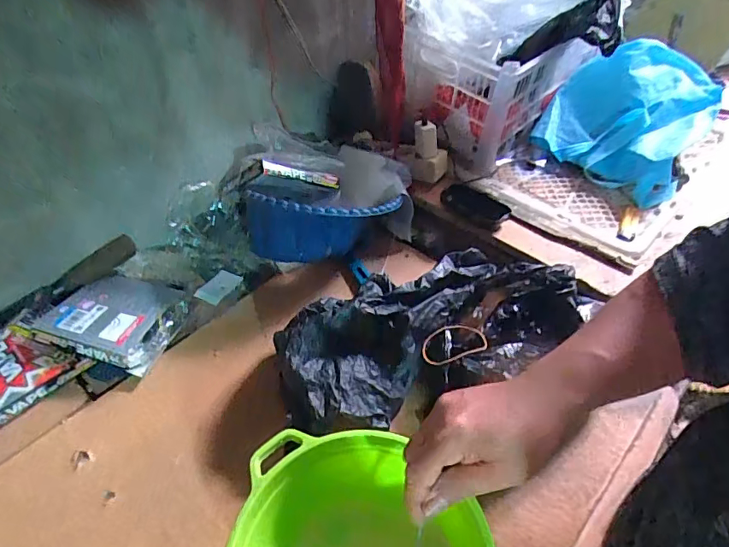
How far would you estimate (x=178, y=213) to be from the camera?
2.473 ft

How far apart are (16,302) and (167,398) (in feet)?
0.870

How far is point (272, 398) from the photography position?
0.576 metres

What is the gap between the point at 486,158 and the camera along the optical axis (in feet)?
2.830

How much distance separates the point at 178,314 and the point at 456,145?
0.524m

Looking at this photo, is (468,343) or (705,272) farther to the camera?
(468,343)

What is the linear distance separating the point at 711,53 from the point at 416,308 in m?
0.991

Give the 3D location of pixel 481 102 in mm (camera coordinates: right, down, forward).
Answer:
(188, -274, 770)

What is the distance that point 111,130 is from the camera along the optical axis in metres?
0.630

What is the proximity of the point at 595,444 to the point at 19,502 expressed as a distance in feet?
2.044

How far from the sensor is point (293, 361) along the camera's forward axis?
52.6 centimetres

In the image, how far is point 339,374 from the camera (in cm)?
54.0

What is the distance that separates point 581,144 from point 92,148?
75.3 centimetres

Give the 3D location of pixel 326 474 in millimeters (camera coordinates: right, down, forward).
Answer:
(-40, 207, 491)

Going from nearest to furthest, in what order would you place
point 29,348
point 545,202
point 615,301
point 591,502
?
1. point 615,301
2. point 591,502
3. point 29,348
4. point 545,202

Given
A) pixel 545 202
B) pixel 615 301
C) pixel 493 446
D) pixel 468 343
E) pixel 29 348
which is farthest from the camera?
pixel 545 202

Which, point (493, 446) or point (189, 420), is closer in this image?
point (493, 446)

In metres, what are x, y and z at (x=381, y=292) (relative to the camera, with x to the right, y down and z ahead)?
(0.022, 0.025, 0.619)

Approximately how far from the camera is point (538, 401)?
351 millimetres

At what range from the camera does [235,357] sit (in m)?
0.623

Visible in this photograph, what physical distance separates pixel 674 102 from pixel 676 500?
0.699 m

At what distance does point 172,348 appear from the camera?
64.3 centimetres
